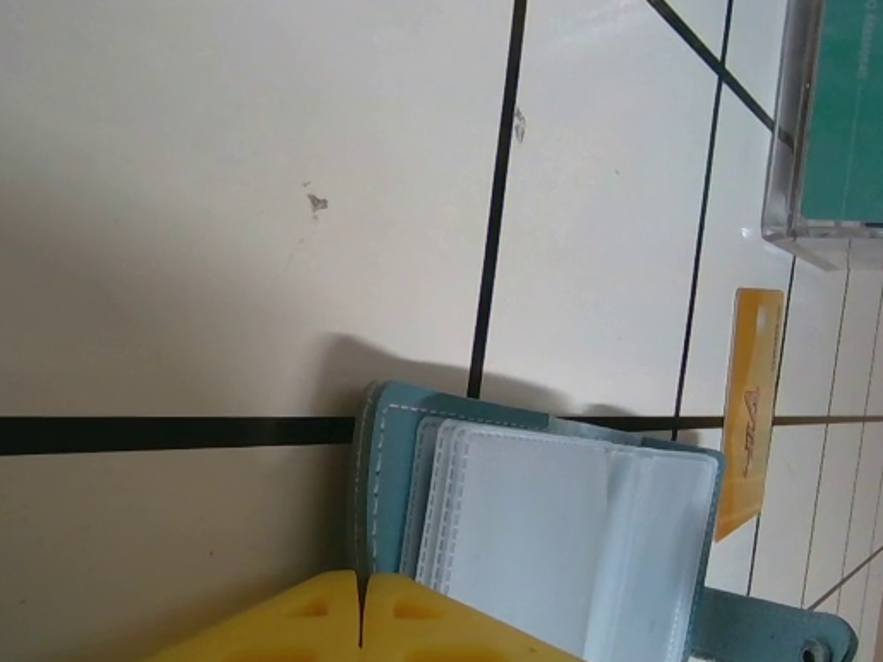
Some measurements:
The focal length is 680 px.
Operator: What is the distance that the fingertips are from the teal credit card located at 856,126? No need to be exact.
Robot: That's about 0.25 meters.
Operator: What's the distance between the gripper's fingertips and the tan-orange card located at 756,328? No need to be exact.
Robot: Estimated at 0.20 meters.
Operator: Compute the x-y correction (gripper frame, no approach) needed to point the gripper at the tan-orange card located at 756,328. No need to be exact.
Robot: You'd move 0.14 meters right and 0.02 meters down.
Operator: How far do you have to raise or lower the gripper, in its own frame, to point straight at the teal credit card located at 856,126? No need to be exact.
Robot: It's 0.04 meters up.
